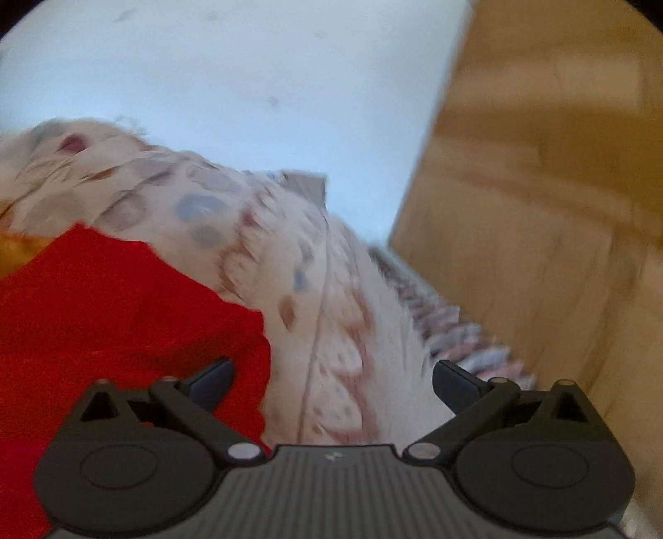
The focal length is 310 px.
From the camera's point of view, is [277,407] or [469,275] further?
[469,275]

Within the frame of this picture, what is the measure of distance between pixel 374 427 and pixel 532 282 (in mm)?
567

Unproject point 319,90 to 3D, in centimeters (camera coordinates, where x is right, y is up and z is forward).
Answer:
(-5.8, 74.7, 98.0)

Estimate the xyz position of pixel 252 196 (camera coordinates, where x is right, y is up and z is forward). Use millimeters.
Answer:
(-106, 118, 371)

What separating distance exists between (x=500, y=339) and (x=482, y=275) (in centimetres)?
17.6

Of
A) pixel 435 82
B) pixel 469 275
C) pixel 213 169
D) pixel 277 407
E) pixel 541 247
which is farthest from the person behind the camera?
pixel 435 82

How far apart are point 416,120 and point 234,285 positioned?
3.835 ft

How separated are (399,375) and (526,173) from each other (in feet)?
2.186

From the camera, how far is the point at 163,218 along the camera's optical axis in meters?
0.273

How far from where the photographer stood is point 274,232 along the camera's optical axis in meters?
0.315

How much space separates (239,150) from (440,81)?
883 mm

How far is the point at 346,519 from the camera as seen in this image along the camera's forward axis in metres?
0.038

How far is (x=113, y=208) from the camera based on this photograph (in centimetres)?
24.1

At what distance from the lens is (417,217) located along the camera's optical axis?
1.087 m

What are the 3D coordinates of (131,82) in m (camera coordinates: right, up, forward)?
(-0.792, 0.804, 0.792)

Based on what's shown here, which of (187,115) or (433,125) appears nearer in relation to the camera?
(187,115)

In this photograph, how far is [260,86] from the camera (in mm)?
933

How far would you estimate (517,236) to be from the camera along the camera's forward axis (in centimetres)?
62.1

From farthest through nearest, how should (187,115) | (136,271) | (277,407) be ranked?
(187,115)
(136,271)
(277,407)

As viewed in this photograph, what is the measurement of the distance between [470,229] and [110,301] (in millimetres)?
845

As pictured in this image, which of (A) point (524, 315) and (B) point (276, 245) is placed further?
(A) point (524, 315)

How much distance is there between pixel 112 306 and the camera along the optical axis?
147 millimetres

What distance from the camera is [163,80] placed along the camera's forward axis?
32.64 inches
